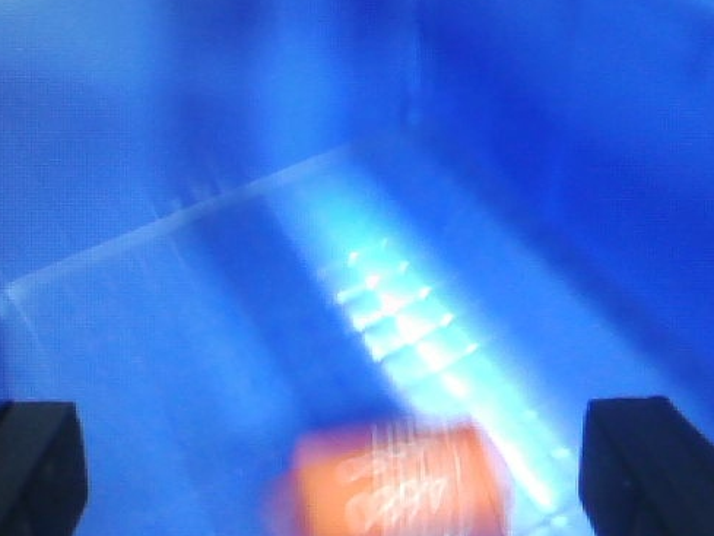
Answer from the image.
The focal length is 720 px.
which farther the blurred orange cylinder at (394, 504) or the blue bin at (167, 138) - The blue bin.
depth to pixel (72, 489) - 0.109 m.
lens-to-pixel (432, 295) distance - 0.384 m.
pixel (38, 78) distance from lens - 0.330 m.
